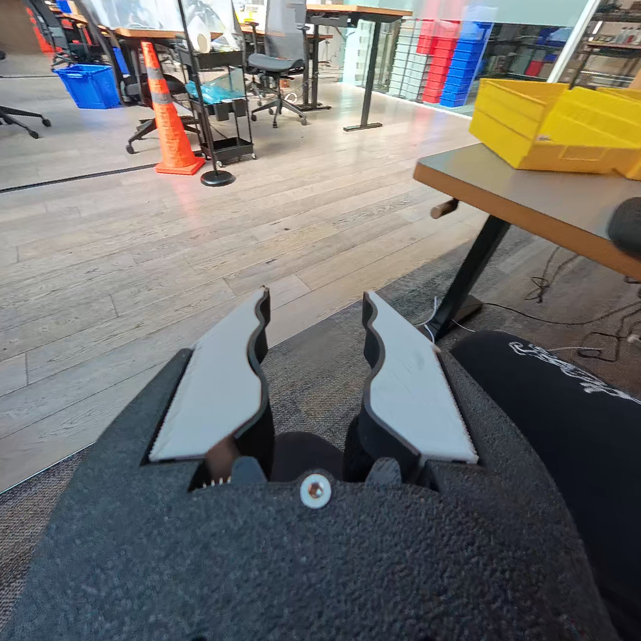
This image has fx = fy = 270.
Measured from the camera, the blue crate seen at (88,85) is 3.1 m away.
The actual distance between the black rolling cart seen at (222,104) and the orange traffic cone seen at (168,114) is close to 0.4 m.
The range from the camera to the black rolling cart seen at (222,104) is 1.9 m.
Seen from the camera, the orange traffic cone seen at (168,114) lies at a depth of 1.9 m.
From the lens, the surface at (334,90) is about 4.9 m away.
The direct distance between the surface at (295,101) and the blue crate seen at (88,85) works out to 2.5 m.
Taking depth into account, the surface at (333,125) and the surface at (441,144) are 1.3 m apart.
The camera is separated from the surface at (487,240) by 0.8 m.
